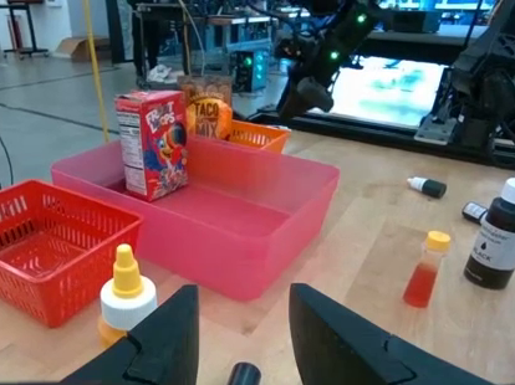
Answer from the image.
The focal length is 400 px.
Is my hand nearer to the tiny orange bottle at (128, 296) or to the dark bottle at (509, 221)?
Should be the tiny orange bottle.
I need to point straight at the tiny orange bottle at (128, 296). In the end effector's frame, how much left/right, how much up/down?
Move the gripper 1.8 in left and 1.6 in down.
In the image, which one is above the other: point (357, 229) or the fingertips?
In the image, point (357, 229) is above the fingertips.
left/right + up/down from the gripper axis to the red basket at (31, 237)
The in-plane displacement from the gripper axis to the red basket at (31, 237) amounts to 7.4 in left and 3.7 in down.
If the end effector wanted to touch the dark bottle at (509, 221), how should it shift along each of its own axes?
In the tool frame, the offset from the fingertips to the dark bottle at (509, 221) is 9.3 in right, 2.0 in down and 8.3 in forward.
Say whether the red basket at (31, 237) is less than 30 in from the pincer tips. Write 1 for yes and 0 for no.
1
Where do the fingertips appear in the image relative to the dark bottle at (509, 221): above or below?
The fingertips appear below the dark bottle at (509, 221) in the image.
